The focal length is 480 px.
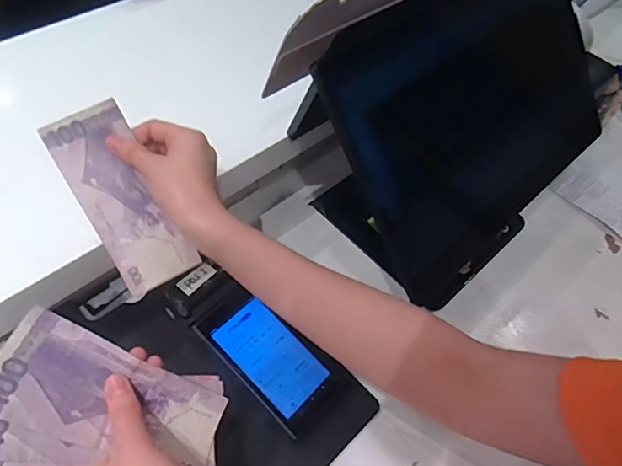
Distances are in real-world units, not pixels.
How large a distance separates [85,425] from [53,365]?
4.4 cm

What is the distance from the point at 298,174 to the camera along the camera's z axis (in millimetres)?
689

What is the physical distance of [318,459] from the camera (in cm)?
46.4

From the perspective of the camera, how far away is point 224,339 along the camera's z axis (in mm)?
490

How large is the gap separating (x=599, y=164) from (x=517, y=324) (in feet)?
1.10

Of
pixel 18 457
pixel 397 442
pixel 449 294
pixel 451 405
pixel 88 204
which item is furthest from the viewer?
pixel 449 294

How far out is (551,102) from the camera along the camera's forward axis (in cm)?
58.0

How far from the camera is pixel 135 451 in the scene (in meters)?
0.30

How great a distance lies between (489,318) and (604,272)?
0.19m

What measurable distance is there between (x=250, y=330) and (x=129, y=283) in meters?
0.16

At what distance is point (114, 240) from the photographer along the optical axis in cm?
38.4

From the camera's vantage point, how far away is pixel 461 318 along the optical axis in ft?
1.88

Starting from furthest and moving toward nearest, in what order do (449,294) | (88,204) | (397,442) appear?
(449,294), (397,442), (88,204)

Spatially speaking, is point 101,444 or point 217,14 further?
point 217,14

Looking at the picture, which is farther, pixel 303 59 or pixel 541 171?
pixel 541 171

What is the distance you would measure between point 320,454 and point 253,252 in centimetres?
22.8

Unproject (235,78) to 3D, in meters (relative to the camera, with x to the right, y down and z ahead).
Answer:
(-0.118, -0.243, 0.745)

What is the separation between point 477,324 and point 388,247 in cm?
14.0

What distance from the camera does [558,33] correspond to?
540 millimetres

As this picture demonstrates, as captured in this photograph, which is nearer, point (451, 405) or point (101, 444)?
point (101, 444)

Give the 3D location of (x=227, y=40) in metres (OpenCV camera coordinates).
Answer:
(-0.126, -0.292, 0.718)

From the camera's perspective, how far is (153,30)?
682 mm

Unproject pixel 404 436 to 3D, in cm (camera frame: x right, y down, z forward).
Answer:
(9.4, 20.2, 47.9)
